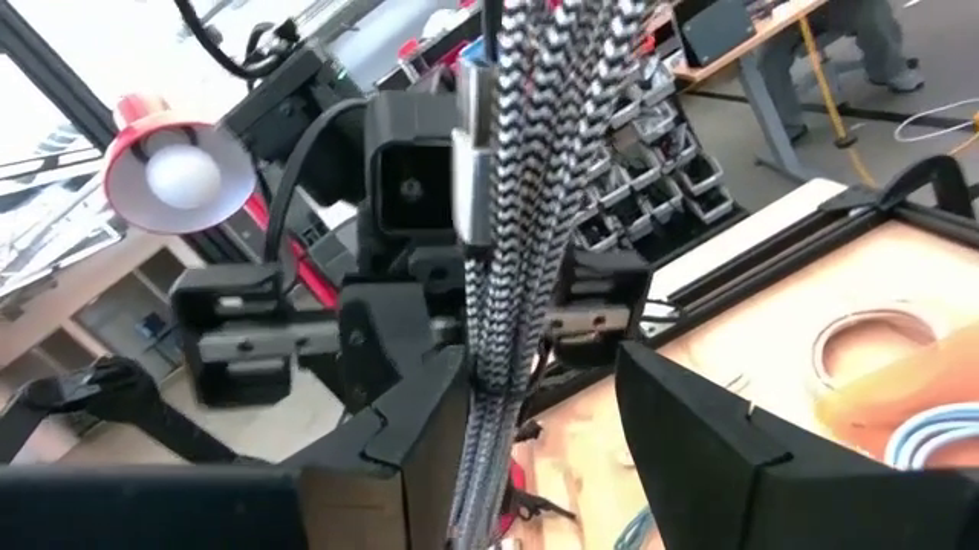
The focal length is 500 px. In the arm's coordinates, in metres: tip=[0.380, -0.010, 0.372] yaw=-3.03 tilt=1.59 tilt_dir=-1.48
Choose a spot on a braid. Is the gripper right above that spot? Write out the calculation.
Braid: at (520, 199)
Going straight down, the gripper lands: below the image
Gap right in the image ≈ 0.018 m
Gap up in the image ≈ -0.014 m (measured in the arm's xy plane; from this camera angle, the point appears above the landing spot)
Image right, in the arm's axes = (cos(yaw), sin(yaw)) = (cos(-3.03), sin(-3.03)) = (-0.994, -0.111)
Image up, in the arm's axes = (-sin(yaw), cos(yaw)) = (0.111, -0.994)
Move = gap right · image right + gap up · image up = 0.018 · (-0.994, -0.111) + (-0.014) · (0.111, -0.994) = (-0.019, 0.012) m
New position = tip + move = (0.380, -0.010) + (-0.019, 0.012) = (0.361, 0.002) m
Distance to move = √((-0.019)² + 0.012²) = 0.022 m
Lined up (within 0.02 m)? 0.022 ≥ 0.02, so no
